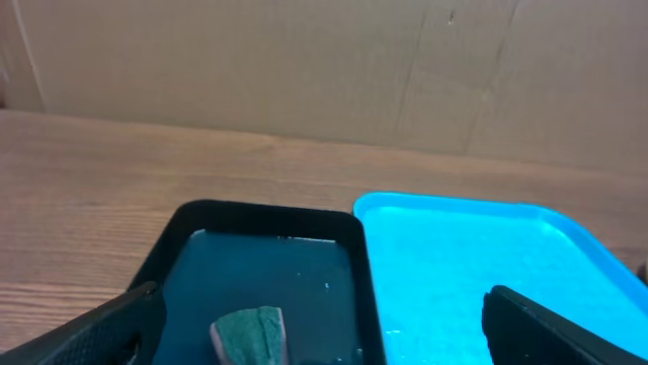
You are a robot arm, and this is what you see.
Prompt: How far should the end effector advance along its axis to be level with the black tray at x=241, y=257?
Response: 19.0 centimetres or so.

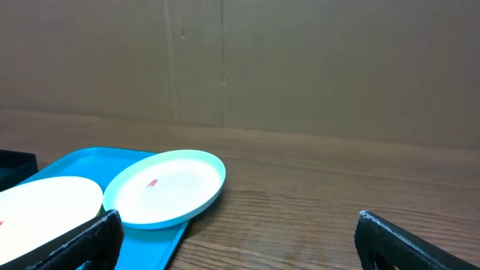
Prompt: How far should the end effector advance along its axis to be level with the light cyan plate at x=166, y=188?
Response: 25.2 centimetres or so.

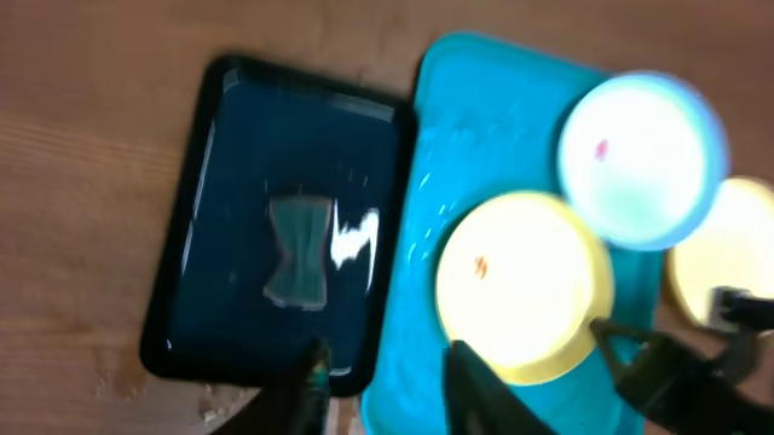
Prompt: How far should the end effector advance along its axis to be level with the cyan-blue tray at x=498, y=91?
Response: 35.7 centimetres or so.

